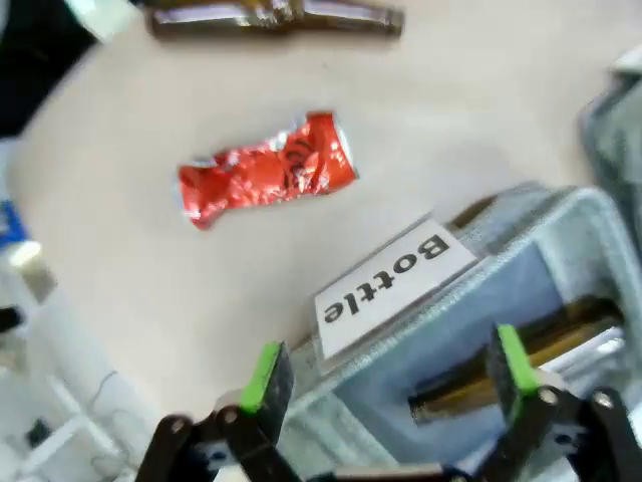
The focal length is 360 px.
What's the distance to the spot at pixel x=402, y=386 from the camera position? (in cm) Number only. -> 28.5
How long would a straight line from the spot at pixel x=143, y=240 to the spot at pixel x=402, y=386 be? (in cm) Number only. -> 25.1
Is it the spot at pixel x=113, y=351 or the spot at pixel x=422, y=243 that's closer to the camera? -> spot at pixel x=422, y=243
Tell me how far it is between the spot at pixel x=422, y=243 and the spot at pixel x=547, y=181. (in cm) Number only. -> 13.6
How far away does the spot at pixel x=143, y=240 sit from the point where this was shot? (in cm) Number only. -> 28.4
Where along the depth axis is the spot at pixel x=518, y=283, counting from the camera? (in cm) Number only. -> 26.4
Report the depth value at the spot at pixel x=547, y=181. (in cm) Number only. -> 26.8
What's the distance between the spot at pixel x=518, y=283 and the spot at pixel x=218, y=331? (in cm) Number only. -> 25.1
